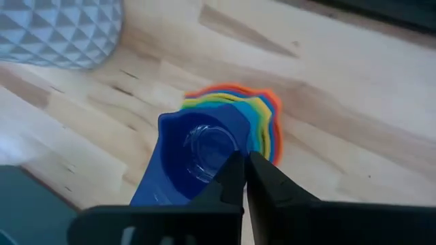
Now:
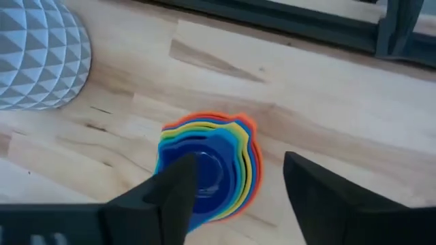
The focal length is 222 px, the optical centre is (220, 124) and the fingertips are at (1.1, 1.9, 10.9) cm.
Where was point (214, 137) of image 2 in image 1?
[229, 109]
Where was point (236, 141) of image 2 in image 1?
[256, 117]
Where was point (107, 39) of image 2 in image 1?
[139, 2]
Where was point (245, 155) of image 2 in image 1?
[265, 133]
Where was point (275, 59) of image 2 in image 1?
[312, 32]
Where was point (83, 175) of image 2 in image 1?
[109, 136]
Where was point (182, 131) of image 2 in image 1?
[201, 101]
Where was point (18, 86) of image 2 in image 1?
[53, 44]
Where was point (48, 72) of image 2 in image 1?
[80, 32]
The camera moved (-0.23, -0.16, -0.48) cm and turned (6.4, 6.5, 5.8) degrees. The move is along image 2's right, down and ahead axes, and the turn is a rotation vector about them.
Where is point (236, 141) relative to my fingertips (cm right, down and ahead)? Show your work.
Match in image 1: (256, 117)
Lens distortion: small
With the camera's turn undone = (256, 117) rotated by (-6.4, -6.5, -5.8) degrees = (231, 139)
Parallax in x = 231 - 236 = -5 px, too small to triangulate
Depth ~ 15.0 cm
Right of the camera = (x - centre x) * depth / focal length = (236 - 220) * 15.0 / 222 = 1.1 cm
Down from the camera = (y - centre y) * depth / focal length = (141 - 124) * 15.0 / 222 = 1.1 cm
From the fingertips = (right, down, depth) - fingertips = (1.1, 1.1, 15.0) - (1.1, 1.9, 10.9) = (0.0, -0.8, 4.1) cm
Between the fingers? no
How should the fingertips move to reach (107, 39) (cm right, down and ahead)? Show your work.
Match in image 1: (139, 2)
Lens distortion: small
With the camera's turn undone = (139, 2) rotated by (-6.4, -6.5, -5.8) degrees = (103, 37)
Parallax in x = 103 - 107 = -4 px, too small to triangulate
Depth ~ 25.0 cm
Right of the camera ~ -13.0 cm
Down from the camera ~ -9.7 cm
From the fingertips = (right, down, depth) - fingertips = (-13.0, -9.7, 25.0) - (1.1, 1.9, 10.9) = (-14.1, -11.6, 14.1) cm
Between the fingers? no
